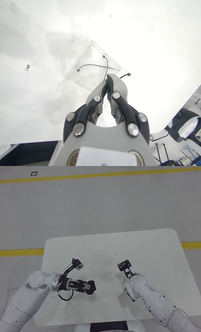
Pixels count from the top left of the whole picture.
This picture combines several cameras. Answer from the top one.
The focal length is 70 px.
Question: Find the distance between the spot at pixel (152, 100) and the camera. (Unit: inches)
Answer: around 9.3 in

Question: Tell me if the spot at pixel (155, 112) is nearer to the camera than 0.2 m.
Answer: no

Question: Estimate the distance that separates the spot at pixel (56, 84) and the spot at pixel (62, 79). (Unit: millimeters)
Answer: around 17 mm

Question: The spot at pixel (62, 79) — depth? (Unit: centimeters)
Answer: around 15.4 cm

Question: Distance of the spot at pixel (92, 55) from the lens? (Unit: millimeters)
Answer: around 142 mm

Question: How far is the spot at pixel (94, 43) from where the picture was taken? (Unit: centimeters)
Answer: around 13.2 cm

